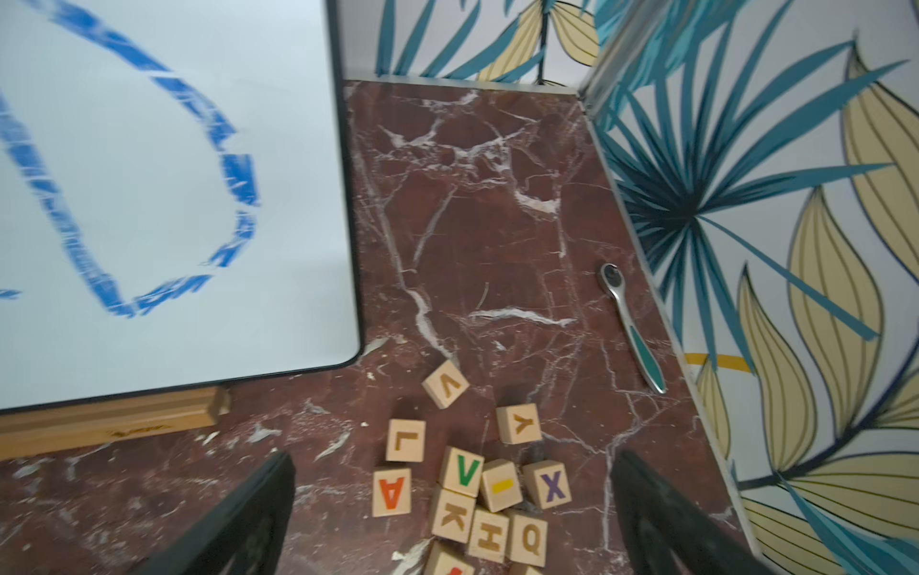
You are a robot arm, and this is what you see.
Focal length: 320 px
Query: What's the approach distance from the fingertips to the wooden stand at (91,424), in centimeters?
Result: The wooden stand at (91,424) is 8.5 cm ahead.
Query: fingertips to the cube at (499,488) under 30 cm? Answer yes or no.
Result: yes
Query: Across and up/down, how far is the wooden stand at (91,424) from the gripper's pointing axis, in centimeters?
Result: Move 23.8 cm to the left and 8.4 cm down.
